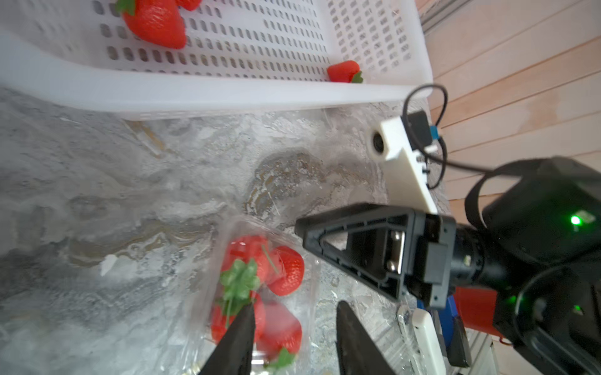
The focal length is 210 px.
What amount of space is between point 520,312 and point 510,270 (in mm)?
36

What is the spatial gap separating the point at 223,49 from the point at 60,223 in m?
0.181

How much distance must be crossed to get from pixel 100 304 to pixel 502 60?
0.752 metres

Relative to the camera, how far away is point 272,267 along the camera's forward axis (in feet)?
0.560

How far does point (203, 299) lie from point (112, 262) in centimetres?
6.7

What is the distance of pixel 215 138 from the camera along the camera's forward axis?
194 millimetres

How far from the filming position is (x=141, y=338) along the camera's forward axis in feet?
0.473

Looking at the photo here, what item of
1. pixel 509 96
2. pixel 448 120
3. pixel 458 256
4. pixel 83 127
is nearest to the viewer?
pixel 83 127

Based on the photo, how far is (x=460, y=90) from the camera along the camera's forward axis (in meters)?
0.529

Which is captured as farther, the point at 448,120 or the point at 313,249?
the point at 448,120

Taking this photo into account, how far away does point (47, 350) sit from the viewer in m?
0.119

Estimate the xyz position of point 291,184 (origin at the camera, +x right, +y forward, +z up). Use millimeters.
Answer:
(-4, 237, 8)

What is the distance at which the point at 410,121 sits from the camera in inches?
6.91

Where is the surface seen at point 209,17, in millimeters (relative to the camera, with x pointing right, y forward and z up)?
(-81, 200, 155)

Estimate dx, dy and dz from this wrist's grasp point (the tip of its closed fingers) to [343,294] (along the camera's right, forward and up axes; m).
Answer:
(0.059, 0.163, -0.068)

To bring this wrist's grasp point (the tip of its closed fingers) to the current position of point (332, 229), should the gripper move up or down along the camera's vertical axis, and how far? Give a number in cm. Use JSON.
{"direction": "up", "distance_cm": 2.3}

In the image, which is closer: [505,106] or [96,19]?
[96,19]

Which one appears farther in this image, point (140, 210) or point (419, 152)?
point (419, 152)

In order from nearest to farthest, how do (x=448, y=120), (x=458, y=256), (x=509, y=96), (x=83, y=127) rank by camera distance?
(x=83, y=127)
(x=458, y=256)
(x=509, y=96)
(x=448, y=120)

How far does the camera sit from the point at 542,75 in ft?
1.396

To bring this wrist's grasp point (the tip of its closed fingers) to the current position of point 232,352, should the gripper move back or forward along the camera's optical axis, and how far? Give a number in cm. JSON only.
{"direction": "back", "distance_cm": 2.9}

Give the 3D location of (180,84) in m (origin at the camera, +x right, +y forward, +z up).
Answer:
(-0.048, 0.089, 0.043)

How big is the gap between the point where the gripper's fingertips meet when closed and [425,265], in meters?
0.101

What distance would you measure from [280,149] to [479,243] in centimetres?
20.0

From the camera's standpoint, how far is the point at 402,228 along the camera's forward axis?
0.496ft

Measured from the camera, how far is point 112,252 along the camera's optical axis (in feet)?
0.465

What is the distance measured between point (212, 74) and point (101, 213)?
0.138m
